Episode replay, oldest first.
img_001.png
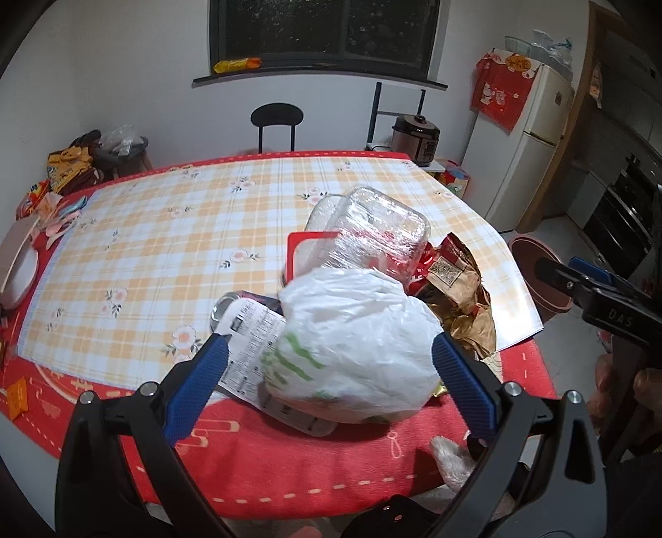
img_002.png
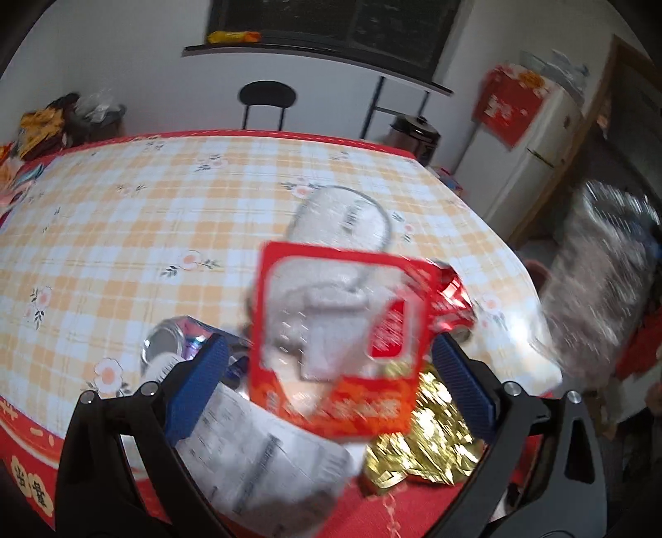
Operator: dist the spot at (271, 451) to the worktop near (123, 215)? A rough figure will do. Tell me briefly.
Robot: 36cm
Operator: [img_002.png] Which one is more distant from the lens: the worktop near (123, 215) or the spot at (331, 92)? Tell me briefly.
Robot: The spot at (331, 92), I'd say.
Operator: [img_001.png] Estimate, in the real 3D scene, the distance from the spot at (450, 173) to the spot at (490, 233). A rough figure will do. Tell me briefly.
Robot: Best guess: 147cm.
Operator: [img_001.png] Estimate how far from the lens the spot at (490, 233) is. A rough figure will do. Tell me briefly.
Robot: Roughly 45cm.
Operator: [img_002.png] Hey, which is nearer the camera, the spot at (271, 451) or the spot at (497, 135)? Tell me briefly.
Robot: The spot at (271, 451) is closer to the camera.
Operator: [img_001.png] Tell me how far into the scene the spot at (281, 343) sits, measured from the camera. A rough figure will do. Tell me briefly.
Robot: Its depth is about 18cm.
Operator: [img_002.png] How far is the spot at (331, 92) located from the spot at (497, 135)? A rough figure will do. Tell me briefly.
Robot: It comes to 108cm.
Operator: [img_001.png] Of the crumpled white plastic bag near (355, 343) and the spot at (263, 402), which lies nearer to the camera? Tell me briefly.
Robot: Going with the crumpled white plastic bag near (355, 343).
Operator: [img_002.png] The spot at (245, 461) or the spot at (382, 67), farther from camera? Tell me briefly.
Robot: The spot at (382, 67) is further.
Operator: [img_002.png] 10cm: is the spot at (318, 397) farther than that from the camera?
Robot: Yep
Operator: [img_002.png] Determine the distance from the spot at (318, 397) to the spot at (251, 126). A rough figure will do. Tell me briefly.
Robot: About 137cm, straight-line.
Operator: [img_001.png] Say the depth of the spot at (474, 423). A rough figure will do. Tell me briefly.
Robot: Depth: 6cm.
